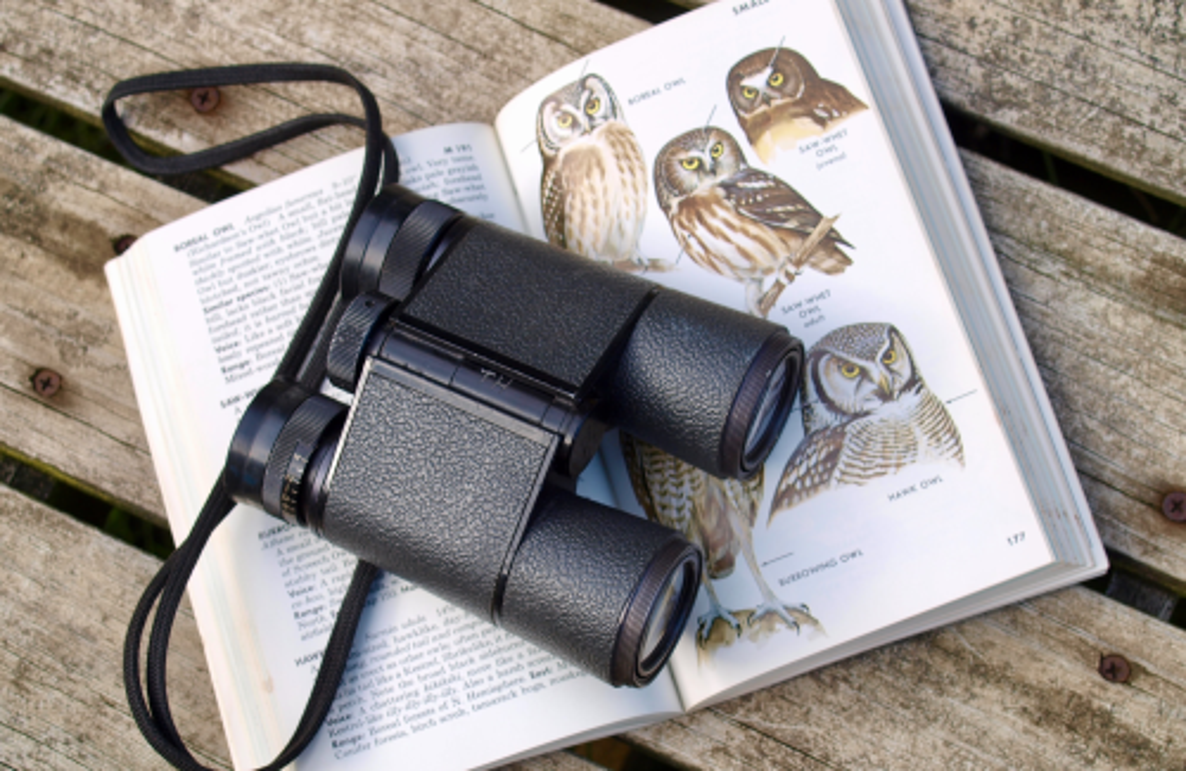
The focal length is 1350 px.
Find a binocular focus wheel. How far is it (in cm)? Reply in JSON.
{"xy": [354, 338], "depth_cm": 32.5}
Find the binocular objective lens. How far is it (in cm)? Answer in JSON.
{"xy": [767, 411], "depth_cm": 33.1}
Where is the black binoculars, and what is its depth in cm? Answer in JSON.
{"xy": [515, 428], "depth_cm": 31.1}
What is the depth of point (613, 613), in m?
0.299
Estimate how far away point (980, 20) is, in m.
0.370
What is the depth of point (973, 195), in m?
0.364
